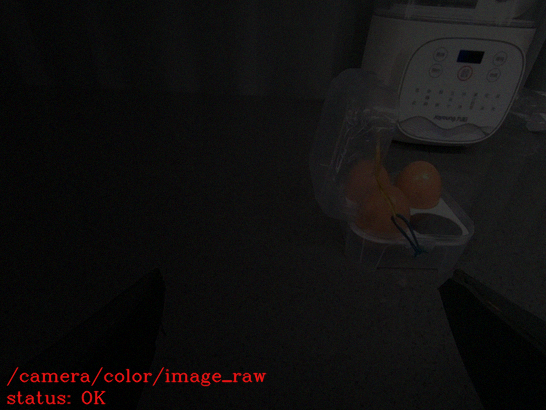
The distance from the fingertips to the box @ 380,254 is 18.2 cm.
